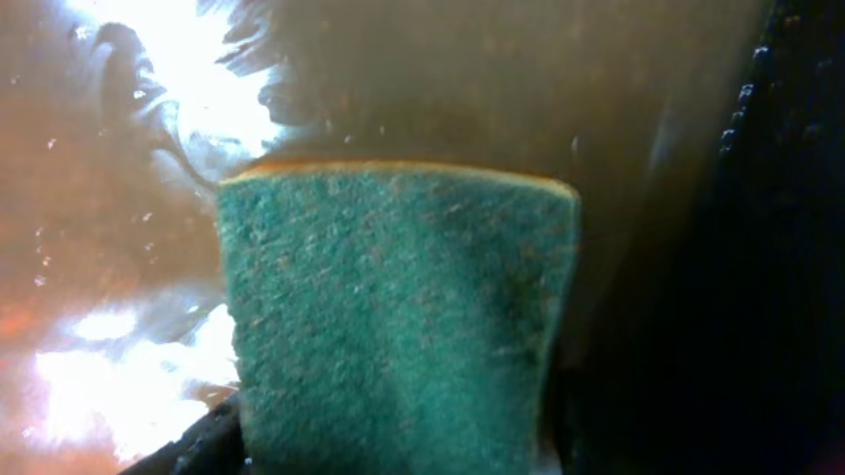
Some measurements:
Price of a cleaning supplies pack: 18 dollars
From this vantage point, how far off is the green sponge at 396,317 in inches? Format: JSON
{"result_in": 2.8}
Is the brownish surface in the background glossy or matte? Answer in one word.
Glossy
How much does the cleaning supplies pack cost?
18 dollars
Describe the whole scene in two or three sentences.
A close-up view shows a green, rough-textured pad with a thin yellowish-orange edge along its top. Behind it is a shiny brownish surface with bright white reflections and small droplet-like specks. The right side of the photo is very dark.
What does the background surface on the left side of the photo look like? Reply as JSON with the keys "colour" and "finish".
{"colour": "brown", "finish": "shiny"}
